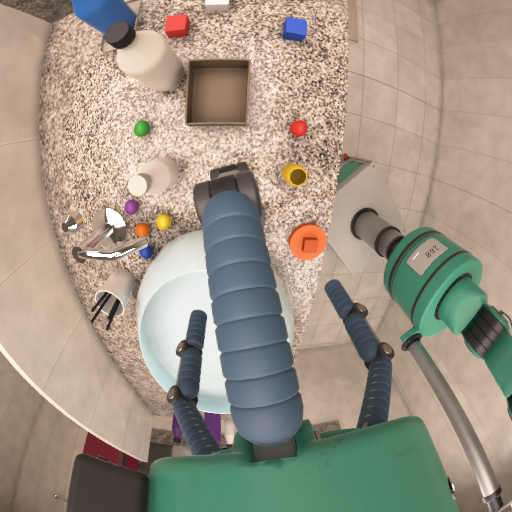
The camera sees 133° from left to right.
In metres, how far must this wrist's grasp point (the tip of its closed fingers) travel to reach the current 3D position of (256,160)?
0.36

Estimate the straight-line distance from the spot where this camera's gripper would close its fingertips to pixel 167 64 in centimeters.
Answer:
36.5

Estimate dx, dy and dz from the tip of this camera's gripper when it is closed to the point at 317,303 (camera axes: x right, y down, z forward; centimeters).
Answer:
(53.2, 40.2, 166.4)

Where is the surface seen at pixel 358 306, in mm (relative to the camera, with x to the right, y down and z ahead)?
(79, 39, 155)

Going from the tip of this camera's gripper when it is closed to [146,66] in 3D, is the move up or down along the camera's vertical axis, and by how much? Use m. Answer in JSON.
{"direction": "up", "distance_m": 0.293}

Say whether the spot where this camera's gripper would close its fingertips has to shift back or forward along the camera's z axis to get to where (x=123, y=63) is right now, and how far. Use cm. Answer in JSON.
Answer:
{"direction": "forward", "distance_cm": 2.0}

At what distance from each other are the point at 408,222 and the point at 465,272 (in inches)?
49.94

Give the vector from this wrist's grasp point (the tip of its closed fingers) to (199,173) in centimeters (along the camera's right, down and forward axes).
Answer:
(-12.7, -19.4, 28.4)

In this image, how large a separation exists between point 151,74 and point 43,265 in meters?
0.57

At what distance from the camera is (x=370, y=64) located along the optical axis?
3.050 feet

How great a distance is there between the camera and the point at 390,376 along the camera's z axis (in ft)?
0.33

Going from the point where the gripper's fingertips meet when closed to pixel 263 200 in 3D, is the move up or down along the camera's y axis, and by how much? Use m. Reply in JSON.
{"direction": "up", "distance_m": 0.140}

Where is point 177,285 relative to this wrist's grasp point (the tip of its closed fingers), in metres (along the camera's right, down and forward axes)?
(-0.220, 0.072, 0.412)

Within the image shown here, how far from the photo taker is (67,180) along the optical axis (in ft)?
1.35

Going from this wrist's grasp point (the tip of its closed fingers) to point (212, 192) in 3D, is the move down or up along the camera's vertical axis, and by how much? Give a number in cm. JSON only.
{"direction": "up", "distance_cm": 2.7}

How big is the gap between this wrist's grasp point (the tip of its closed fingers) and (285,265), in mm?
431

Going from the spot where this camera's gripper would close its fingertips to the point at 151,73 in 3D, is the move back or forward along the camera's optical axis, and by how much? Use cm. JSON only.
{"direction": "forward", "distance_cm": 6.4}

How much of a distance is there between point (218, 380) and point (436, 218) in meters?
1.89

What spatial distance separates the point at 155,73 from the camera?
0.25 m

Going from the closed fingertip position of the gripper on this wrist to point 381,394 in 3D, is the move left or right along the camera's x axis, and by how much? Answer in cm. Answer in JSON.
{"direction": "right", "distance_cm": 6.5}
